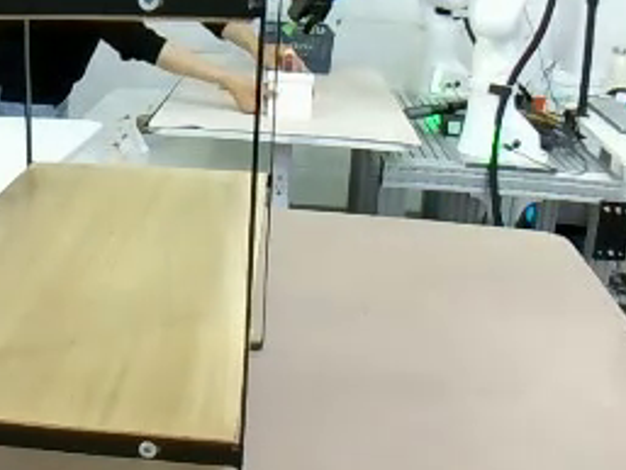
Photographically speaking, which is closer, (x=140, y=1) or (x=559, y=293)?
(x=140, y=1)

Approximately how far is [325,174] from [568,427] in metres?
2.126

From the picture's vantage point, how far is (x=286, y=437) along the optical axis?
0.643m

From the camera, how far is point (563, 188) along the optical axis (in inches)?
80.69

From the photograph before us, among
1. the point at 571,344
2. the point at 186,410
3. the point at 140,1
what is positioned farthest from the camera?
the point at 571,344

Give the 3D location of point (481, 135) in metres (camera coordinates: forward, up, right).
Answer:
(2.037, 0.236, 0.397)

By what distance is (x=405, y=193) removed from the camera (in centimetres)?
238.3

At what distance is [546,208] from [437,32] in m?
0.813

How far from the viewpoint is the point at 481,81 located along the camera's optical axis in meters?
2.016

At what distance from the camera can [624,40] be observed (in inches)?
137.90

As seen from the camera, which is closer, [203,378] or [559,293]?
[203,378]

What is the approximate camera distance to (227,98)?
219.1cm

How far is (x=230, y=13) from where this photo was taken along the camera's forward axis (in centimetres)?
28.6

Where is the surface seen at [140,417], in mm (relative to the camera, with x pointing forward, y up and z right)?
(354, -76, -71)

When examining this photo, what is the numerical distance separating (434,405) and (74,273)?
341 millimetres

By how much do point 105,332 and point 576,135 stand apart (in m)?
2.177

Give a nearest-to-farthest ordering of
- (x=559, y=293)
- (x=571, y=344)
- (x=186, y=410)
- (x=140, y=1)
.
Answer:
(x=140, y=1) → (x=186, y=410) → (x=571, y=344) → (x=559, y=293)

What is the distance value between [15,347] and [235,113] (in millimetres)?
1700

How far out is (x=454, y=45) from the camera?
271.9 cm

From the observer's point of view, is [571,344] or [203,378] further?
[571,344]

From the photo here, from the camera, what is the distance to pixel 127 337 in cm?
42.4

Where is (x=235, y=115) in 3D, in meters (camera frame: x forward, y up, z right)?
(2.066, 0.284, -0.178)

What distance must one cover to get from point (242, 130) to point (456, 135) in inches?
25.41
